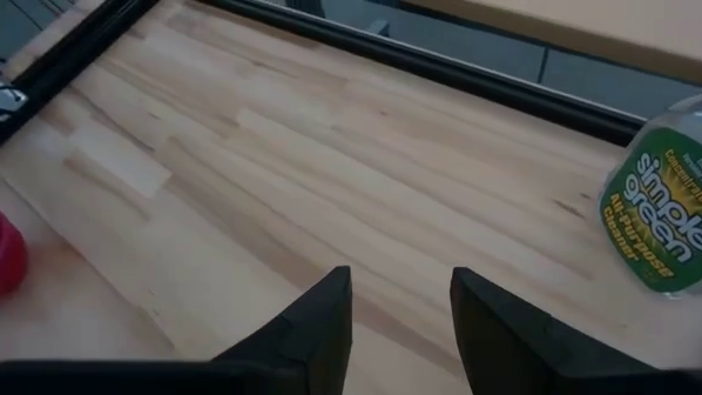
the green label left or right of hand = right
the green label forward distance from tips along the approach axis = 12.8 cm
